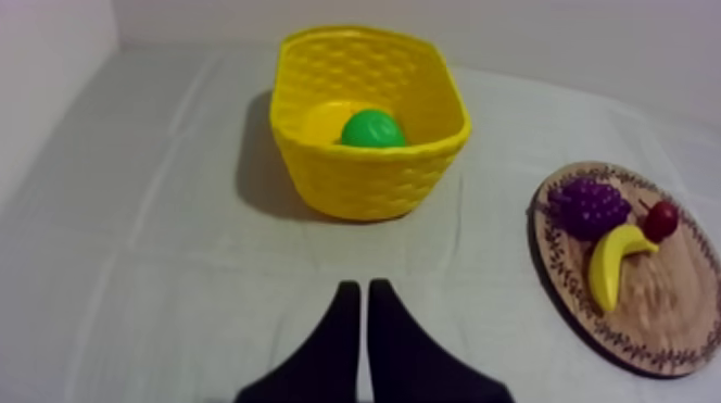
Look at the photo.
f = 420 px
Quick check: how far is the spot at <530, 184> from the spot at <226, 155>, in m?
About 0.384 meters.
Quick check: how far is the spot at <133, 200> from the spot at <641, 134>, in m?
About 0.820 meters.
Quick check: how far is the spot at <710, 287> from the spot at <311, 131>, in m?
About 0.584 meters.
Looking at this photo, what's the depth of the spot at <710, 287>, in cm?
About 41.3 centimeters.
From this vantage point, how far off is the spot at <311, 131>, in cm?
About 52.2 centimeters.
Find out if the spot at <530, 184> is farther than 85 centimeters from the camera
No.
